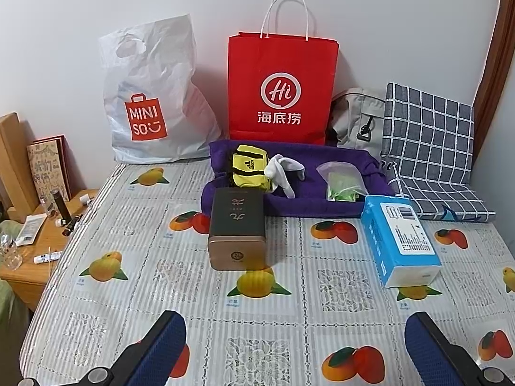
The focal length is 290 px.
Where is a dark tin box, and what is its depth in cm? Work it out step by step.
Location: (236, 229)
Edge pixels: (209, 229), (265, 229)
Size in pixels = 265 - 209 = 56 px
True size ~ 7.8 cm
Distance from the camera = focal length * true size / size in pixels = 290 * 7.8 / 56 = 40.4 cm
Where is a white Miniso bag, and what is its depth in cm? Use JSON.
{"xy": [154, 95], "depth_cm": 45.8}
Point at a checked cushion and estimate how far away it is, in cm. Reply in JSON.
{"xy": [430, 143], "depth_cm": 61.0}
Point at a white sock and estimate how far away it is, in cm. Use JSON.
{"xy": [276, 167], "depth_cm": 50.3}
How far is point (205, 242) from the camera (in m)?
0.46
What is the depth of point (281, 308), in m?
0.39
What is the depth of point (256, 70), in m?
0.53
